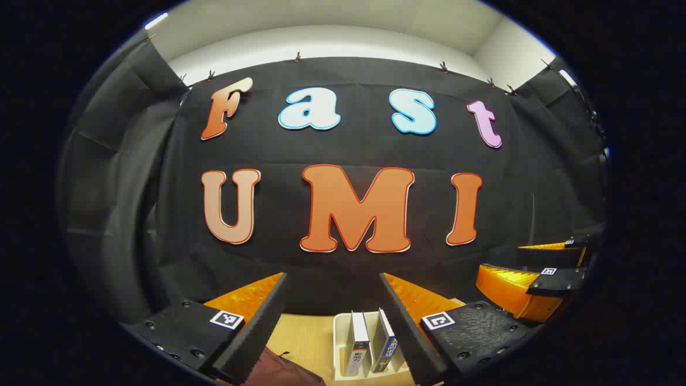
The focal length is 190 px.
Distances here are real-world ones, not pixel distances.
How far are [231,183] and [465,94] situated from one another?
96.4 centimetres

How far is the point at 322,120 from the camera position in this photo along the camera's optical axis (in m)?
0.522

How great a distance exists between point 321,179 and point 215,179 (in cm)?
36.2

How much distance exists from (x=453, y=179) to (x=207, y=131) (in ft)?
2.851

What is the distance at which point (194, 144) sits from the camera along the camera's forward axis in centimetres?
51.5

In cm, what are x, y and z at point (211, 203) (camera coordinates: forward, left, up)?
(50.6, 43.5, -4.2)

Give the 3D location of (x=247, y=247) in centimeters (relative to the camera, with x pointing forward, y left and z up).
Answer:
(50.3, 29.4, -19.4)

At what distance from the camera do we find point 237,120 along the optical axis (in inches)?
20.56

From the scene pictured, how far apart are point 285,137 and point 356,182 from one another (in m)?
0.261

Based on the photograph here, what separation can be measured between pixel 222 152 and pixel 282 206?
0.301 meters

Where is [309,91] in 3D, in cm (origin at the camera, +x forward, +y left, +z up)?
(52.7, 10.6, 38.1)

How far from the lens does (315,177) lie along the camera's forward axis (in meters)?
0.503

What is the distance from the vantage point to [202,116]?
520 millimetres

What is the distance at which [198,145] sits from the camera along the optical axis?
515mm

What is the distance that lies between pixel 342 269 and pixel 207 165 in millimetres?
592

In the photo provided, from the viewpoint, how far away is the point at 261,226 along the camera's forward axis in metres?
0.506

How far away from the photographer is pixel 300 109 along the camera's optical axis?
20.44 inches

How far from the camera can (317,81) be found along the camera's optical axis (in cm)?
53.8
